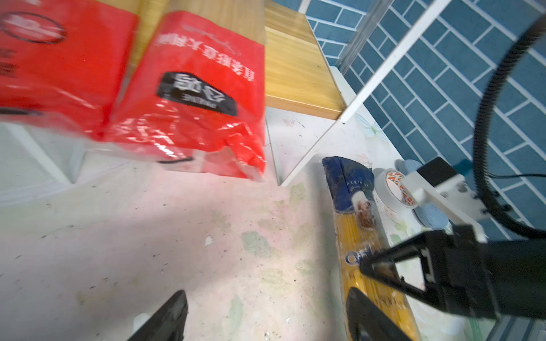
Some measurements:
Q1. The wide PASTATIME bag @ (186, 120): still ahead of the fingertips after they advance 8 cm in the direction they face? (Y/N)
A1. N

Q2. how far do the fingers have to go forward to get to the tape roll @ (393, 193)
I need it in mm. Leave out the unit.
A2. 298

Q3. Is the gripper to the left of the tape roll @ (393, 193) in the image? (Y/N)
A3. Y

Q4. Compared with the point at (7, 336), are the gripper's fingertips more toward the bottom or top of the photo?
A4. top

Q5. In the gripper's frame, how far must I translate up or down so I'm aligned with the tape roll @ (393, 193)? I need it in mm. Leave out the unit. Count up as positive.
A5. -120

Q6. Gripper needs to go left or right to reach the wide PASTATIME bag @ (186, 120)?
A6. left

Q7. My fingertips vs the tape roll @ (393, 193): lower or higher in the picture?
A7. lower

